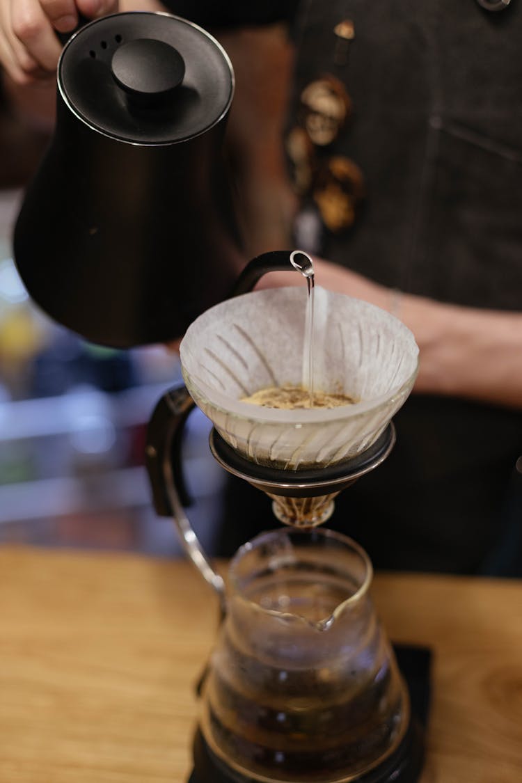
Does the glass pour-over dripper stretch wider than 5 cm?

yes

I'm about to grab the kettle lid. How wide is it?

About 9.4 cm across.

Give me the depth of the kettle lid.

The depth is 67.0 cm.

